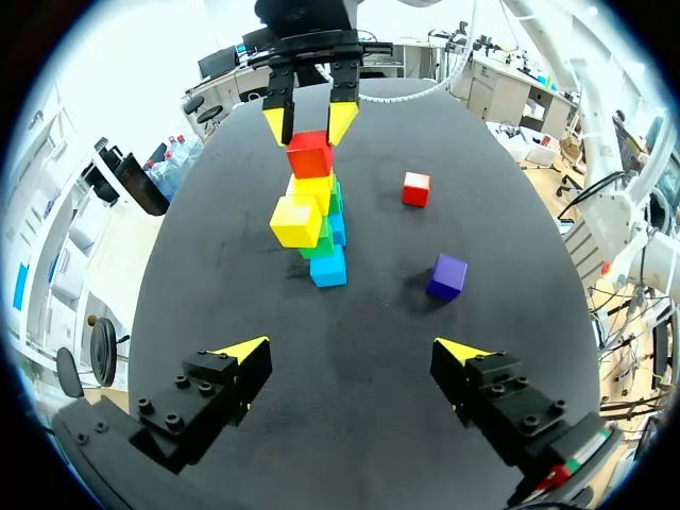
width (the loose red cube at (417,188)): 3 centimeters
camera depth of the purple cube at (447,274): 19 centimeters
